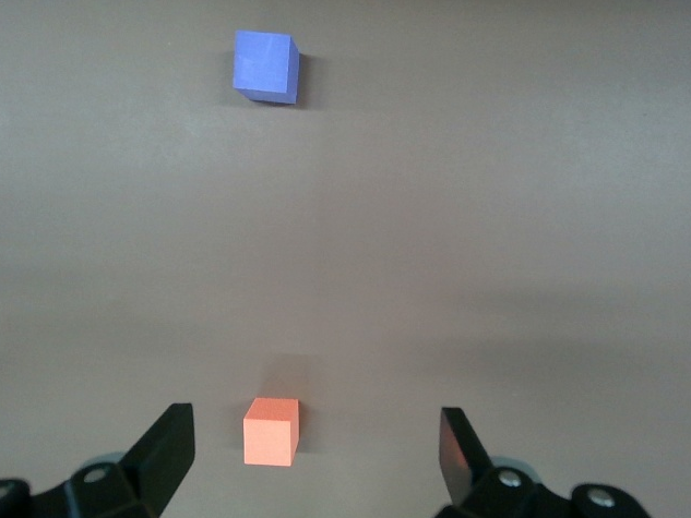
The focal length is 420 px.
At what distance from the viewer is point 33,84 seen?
53.1 centimetres

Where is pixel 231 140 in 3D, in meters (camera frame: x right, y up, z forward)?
(-0.142, 0.149, 0.530)

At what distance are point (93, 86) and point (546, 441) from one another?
0.76 meters

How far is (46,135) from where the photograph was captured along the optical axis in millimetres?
540

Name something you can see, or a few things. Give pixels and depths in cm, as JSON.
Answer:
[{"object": "purple block", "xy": [266, 65], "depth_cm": 45.3}, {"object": "orange block", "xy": [271, 431], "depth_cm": 53.1}]

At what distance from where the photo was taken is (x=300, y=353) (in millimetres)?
572

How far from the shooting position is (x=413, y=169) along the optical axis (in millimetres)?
525

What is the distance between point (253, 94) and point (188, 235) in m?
0.20

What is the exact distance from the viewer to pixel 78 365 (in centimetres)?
59.1

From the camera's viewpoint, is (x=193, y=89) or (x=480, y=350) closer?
(x=193, y=89)

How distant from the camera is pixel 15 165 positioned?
548 millimetres

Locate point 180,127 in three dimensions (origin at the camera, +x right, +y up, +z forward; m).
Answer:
(-0.207, 0.166, 0.530)

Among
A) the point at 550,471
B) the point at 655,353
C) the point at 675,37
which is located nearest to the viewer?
the point at 675,37

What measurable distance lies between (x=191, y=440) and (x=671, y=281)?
1.990ft

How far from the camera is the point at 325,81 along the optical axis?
51.3 cm

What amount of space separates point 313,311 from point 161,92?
0.34 meters

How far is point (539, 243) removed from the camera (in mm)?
532
